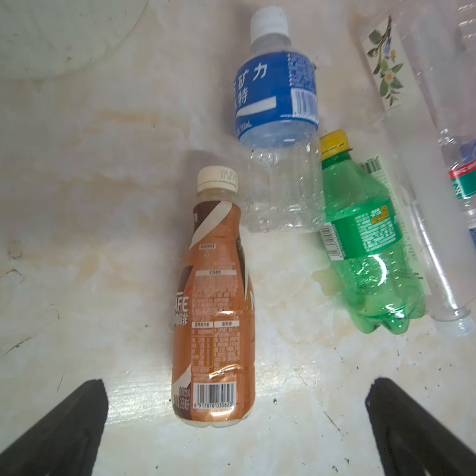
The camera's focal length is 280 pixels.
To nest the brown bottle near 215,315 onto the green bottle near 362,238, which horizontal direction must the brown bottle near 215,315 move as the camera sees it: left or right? Right
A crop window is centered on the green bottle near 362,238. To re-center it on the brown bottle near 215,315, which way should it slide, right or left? Left
